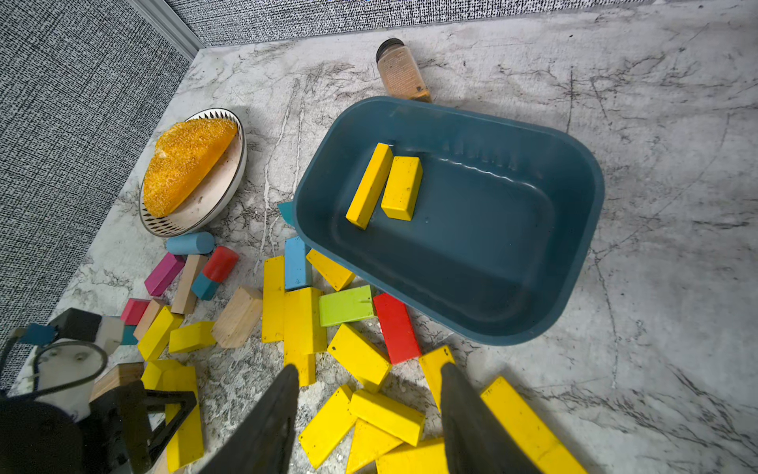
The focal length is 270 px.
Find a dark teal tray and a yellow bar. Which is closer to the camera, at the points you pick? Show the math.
Dark teal tray: pixel (483, 262), depth ≈ 25.4 cm
Yellow bar: pixel (377, 170), depth ≈ 29.3 cm
Comparison: 25.4 < 29.3
Answer: dark teal tray
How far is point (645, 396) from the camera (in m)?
0.191
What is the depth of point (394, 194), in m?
0.278
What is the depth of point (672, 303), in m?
0.201
